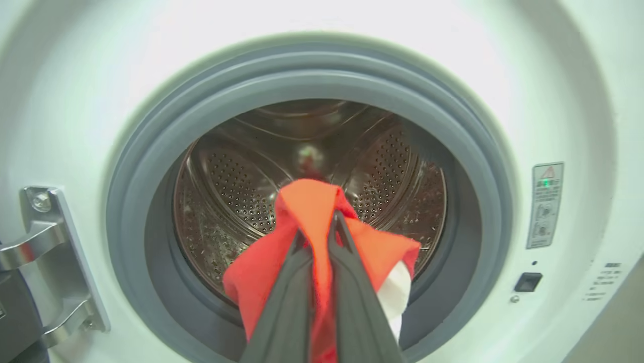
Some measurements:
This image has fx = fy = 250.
depth difference (the spot at pixel (x=149, y=338) farther than the spot at pixel (x=364, y=93)) (inches) ... 3.2
the spot at pixel (x=498, y=88) depth (inches) ... 6.4
depth reading for the spot at pixel (x=172, y=337) (inches) ... 9.4
the spot at pixel (x=509, y=185) distance from lens (inches) ... 7.7
depth to the spot at pixel (x=429, y=107) (inches) ... 6.4
range to the spot at pixel (x=444, y=154) (inches) ... 7.3
the spot at pixel (x=172, y=337) ↔ the spot at pixel (x=498, y=88) distance (inches) ... 13.7
the spot at pixel (x=509, y=185) / the spot at pixel (x=429, y=107) distance (inches) ... 4.0
